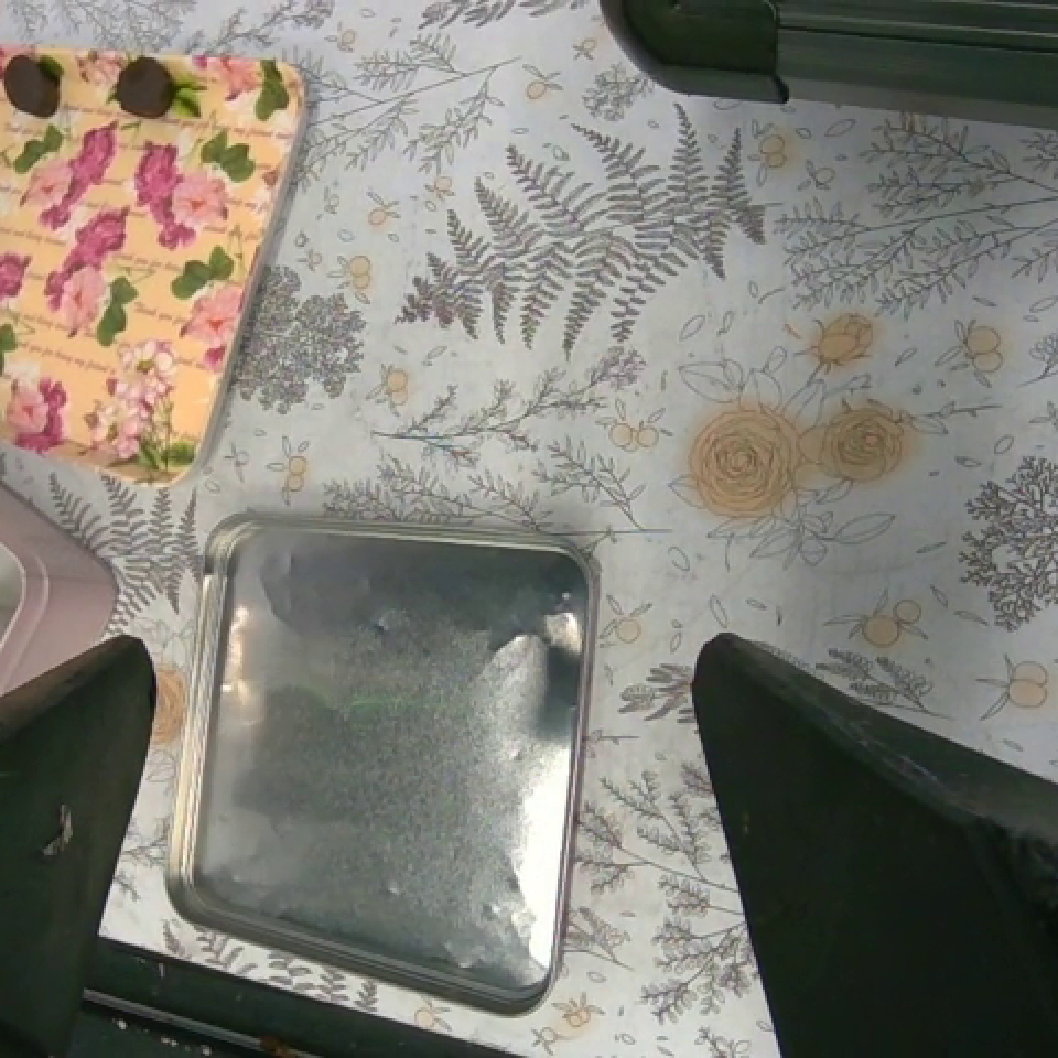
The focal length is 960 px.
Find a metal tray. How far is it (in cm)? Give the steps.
Position in the image: (395, 651)
Edges: (355, 971), (411, 527)
Span in the image = √((411 − 355)² + (971 − 527)²) = 448 px
Real span ≈ 18.8 cm
Distance from the camera = focal length × real span / span in the image = 960 × 18.8 / 448 = 40.3 cm
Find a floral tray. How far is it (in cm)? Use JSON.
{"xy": [65, 232], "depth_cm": 51.3}
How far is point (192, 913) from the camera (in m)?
0.434
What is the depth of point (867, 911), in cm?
9.1
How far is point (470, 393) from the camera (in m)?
0.408
